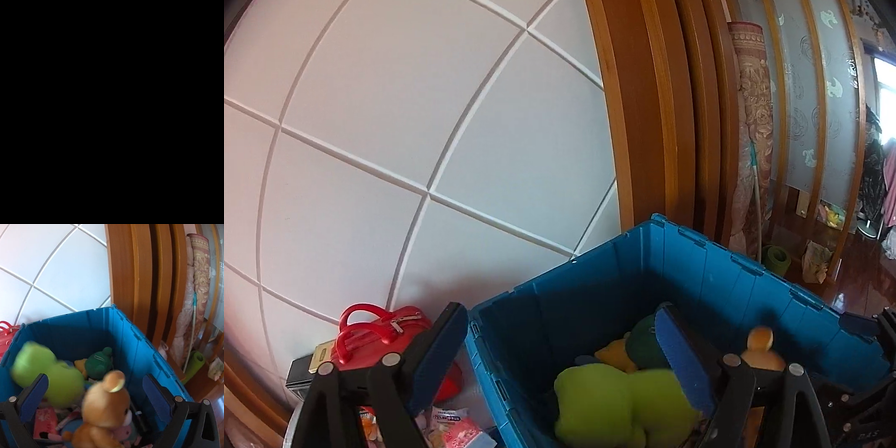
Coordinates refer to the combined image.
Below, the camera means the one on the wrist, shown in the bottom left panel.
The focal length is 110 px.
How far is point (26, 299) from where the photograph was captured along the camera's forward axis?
516 mm

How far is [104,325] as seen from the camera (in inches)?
19.84

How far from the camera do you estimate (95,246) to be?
1.574 feet

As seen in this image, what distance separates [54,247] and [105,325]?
50.7 cm

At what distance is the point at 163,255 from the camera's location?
0.447m

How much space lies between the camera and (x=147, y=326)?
698 millimetres

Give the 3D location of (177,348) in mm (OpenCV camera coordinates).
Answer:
(567, 97, 869)

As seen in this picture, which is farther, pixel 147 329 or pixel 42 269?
pixel 147 329

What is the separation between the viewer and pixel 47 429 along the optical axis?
198 mm

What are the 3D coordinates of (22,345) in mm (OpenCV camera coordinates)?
(-315, 29, 318)

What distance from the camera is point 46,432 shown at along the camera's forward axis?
0.189 meters

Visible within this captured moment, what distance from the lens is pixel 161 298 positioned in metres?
0.591

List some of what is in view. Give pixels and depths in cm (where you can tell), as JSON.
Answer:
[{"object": "blue plastic crate", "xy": [77, 325], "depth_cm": 46.1}, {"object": "dark green plush", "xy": [99, 362], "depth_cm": 42.2}, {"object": "brown bear plush", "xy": [107, 409]}]

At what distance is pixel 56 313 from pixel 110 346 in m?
0.390

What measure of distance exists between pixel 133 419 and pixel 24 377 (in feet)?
1.030

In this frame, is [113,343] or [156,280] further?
[156,280]

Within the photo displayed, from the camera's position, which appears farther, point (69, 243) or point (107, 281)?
point (107, 281)

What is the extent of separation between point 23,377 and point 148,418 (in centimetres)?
34.9
